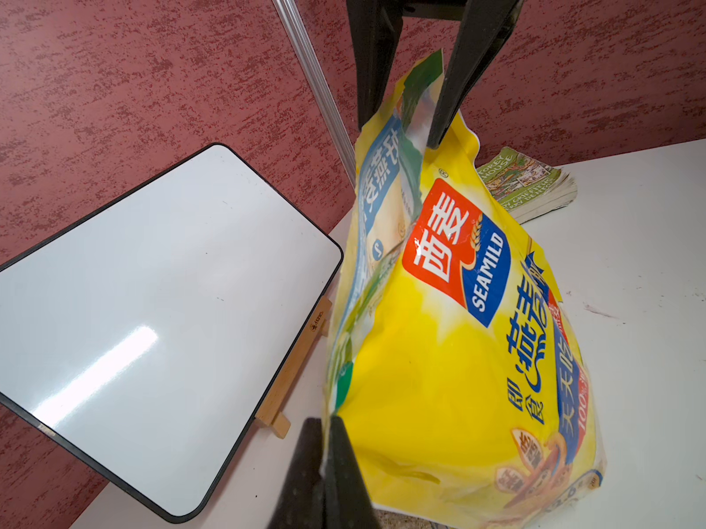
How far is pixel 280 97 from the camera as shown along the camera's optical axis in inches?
27.64

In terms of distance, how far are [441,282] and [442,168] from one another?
0.08 meters

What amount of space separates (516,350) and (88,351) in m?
0.38

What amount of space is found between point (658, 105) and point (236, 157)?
2.310 ft

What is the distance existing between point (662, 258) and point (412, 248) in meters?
0.36

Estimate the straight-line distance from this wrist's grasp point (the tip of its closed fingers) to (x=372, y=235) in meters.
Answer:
0.08

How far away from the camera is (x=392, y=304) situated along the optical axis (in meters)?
0.14

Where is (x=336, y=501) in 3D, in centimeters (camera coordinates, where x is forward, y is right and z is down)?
(6.3, -0.4, 4.7)

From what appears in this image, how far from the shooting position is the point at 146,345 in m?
0.31

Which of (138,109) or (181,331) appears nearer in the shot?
(181,331)

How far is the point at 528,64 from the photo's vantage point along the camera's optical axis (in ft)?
1.90

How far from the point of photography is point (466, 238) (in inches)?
7.65

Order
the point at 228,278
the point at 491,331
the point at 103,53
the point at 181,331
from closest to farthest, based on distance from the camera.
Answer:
the point at 491,331 < the point at 181,331 < the point at 228,278 < the point at 103,53

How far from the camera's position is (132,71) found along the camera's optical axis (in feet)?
1.50

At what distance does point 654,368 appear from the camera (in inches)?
11.21

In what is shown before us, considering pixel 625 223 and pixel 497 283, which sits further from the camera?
pixel 625 223

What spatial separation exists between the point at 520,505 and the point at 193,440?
292 mm

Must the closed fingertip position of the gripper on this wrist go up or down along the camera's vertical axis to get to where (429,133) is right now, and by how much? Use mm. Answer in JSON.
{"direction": "up", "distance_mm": 122}

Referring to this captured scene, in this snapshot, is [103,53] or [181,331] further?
[103,53]

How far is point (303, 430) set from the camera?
0.09 m

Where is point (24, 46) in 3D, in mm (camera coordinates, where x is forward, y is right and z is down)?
(358, -447, -278)

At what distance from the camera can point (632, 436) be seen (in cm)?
25.4

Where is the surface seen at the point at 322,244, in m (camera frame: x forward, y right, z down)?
(0.536, -0.058, -0.034)

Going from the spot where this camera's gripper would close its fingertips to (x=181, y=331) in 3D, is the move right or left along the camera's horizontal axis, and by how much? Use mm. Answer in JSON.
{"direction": "left", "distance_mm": 196}

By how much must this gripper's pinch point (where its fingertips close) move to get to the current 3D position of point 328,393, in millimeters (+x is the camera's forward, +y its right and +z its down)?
(5, 1, -9)

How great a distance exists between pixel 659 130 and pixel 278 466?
2.526ft

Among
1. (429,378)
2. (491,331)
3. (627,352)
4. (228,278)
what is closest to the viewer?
(429,378)
